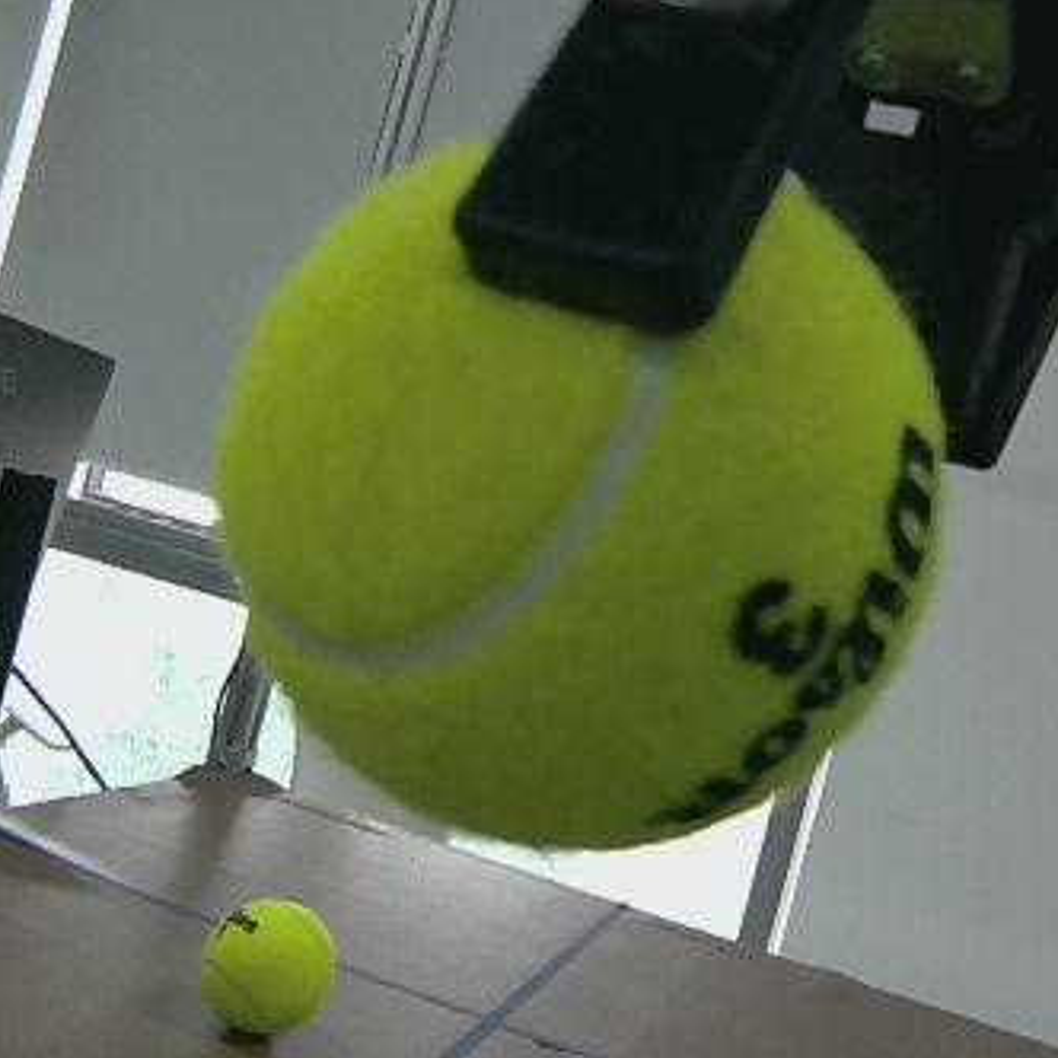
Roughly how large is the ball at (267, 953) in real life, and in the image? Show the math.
Actual span: about 6.6 cm
Edge pixels: (267, 900), (267, 1034)
Span in pixels = 1034 - 900 = 134 px
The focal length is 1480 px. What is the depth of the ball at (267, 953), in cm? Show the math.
Depth = focal length * actual span / span in pixels = 1480 * 6.6 / 134 = 72.9 cm
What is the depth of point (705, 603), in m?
0.130
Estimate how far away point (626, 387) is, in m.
0.127
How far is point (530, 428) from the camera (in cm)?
12.8
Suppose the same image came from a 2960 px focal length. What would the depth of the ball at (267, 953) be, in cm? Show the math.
Depth = focal length * actual span / span in pixels = 2960 * 6.6 / 134 = 145.8 cm
